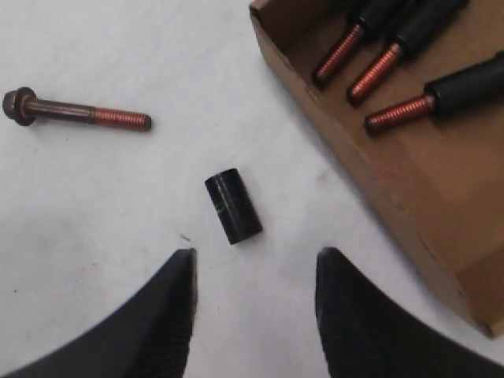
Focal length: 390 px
**Give your best guess for how wide the sleeve is. (Unit: millimetres) A rough figure will do.**
18 millimeters

**What is the length of the sleeve at its widest or tallest, whichever is longer? (Unit: millimetres) A rough figure will do.**
35 millimeters

